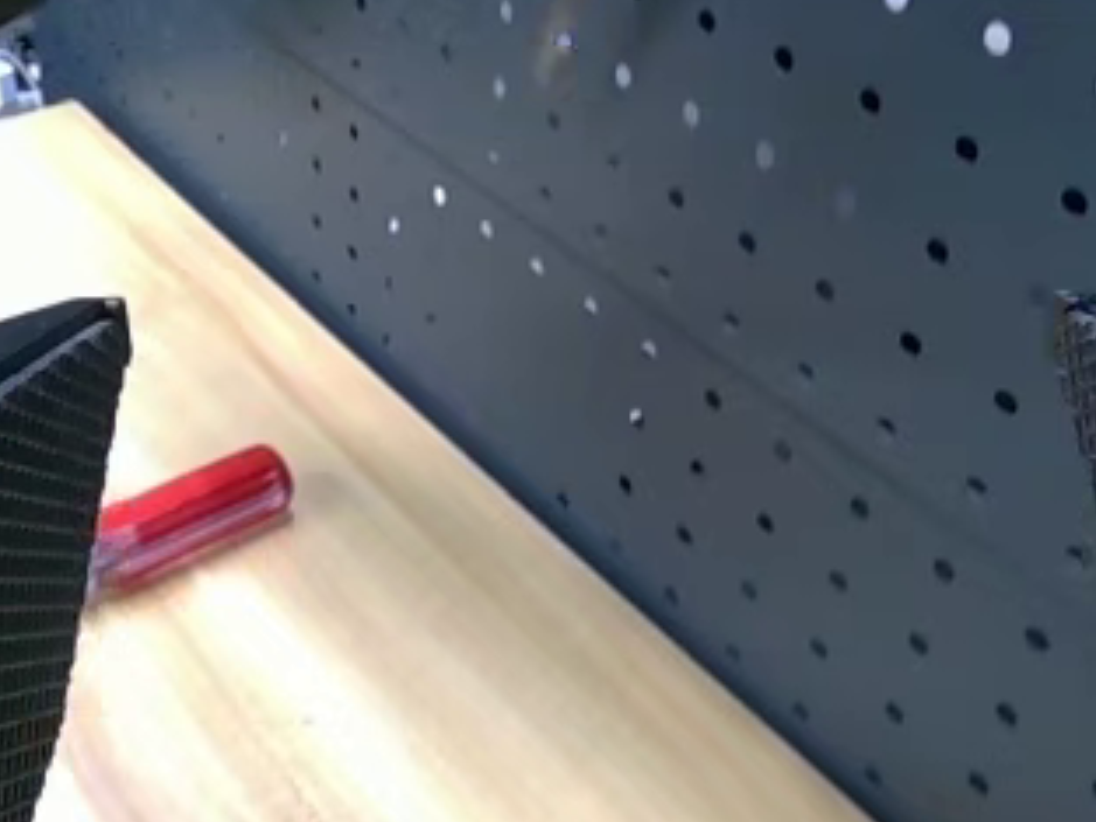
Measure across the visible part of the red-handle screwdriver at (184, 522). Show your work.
Physical span ≈ 2.6 cm
Endpoints: (166, 480), (202, 560)
Span in the image = √((202 − 166)² + (560 − 480)²) = 88 px
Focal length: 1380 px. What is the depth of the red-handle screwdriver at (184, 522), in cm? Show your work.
Depth = focal length × physical span ÷ span in the image = 1380 × 2.6 ÷ 88 = 40.8 cm
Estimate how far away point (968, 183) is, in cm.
25.9
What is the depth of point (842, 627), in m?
0.327
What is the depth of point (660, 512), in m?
0.375
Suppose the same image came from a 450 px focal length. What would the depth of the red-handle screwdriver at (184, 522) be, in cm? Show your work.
Depth = focal length × physical span ÷ span in the image = 450 × 2.6 ÷ 88 = 13.3 cm
